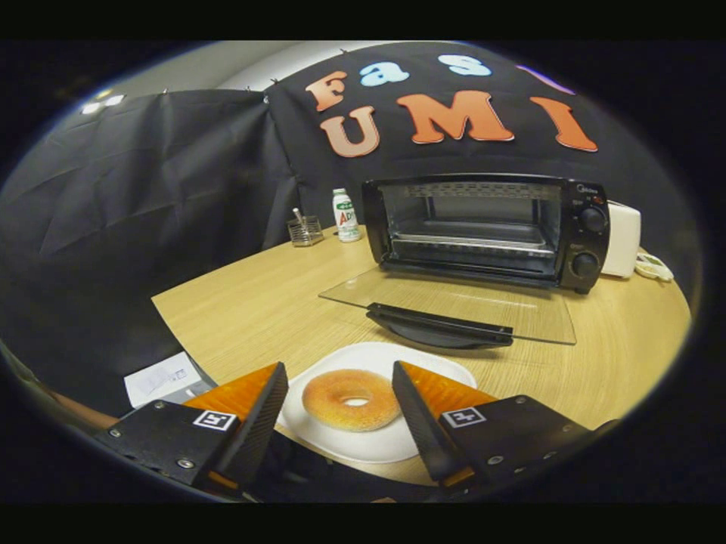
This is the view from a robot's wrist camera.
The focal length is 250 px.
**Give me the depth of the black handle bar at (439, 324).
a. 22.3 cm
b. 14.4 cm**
a.

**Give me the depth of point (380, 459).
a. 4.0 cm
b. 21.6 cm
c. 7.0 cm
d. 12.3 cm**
d.

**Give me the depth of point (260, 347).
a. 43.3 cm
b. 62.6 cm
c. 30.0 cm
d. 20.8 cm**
c.

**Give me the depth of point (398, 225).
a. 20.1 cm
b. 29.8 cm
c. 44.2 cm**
c.

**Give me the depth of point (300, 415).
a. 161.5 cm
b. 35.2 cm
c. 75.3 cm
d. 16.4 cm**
d.

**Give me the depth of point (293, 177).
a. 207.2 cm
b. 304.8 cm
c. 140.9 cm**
c.

